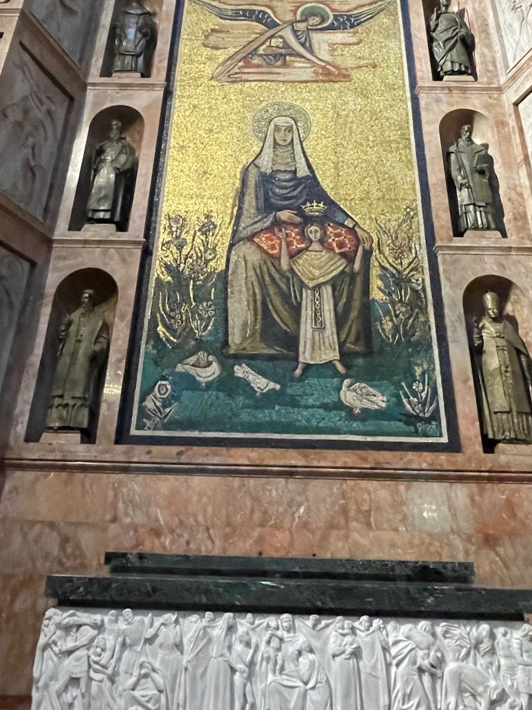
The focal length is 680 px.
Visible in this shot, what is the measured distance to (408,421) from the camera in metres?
5.32

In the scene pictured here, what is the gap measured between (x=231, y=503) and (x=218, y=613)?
127 centimetres

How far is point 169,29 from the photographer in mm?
6744

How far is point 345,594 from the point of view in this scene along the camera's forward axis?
3893 mm

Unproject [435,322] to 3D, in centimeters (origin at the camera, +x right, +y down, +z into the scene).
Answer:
(140, -30, 562)

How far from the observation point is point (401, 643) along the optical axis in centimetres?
383

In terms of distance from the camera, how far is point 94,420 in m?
5.49

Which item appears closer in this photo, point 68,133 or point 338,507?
point 338,507

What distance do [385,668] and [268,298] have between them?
2.90 meters

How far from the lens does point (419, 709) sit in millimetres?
3795

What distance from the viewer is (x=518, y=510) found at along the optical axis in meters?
5.04

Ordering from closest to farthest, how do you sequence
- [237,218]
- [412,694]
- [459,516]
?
[412,694]
[459,516]
[237,218]

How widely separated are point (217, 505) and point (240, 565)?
862mm

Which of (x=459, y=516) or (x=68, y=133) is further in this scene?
(x=68, y=133)

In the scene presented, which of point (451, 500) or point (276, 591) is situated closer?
point (276, 591)

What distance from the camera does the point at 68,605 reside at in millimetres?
3996

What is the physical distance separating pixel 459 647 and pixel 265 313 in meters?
2.83

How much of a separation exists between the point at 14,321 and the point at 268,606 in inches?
121

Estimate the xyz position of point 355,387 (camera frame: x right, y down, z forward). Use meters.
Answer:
(0.70, 0.22, 5.45)

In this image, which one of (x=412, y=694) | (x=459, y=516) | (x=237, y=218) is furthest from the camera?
(x=237, y=218)

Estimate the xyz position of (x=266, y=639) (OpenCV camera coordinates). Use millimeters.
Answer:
(5, 1451, 3884)

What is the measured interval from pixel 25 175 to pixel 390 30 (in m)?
3.96

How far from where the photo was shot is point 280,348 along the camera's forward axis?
5.60 m
